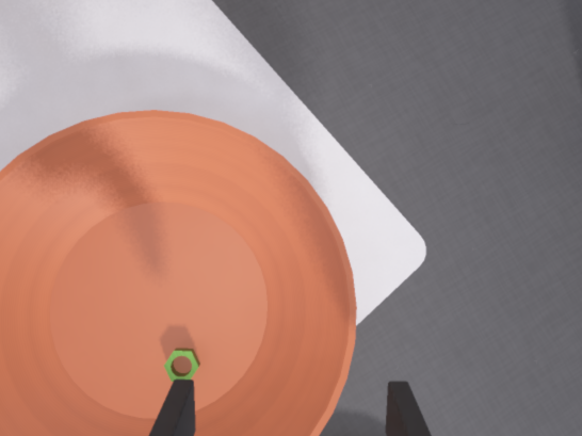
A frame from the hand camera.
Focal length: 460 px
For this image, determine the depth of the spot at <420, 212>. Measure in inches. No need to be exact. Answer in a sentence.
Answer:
The distance from the camera to the spot at <420, 212> is 9 inches.
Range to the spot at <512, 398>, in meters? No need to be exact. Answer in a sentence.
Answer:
The spot at <512, 398> appears at a camera distance of 0.22 meters.
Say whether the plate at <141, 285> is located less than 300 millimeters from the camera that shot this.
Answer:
yes
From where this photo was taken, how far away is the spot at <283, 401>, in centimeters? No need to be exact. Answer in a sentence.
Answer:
Along the camera's viewing axis, the spot at <283, 401> is 20 centimeters out.
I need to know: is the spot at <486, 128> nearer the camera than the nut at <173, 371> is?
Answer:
no
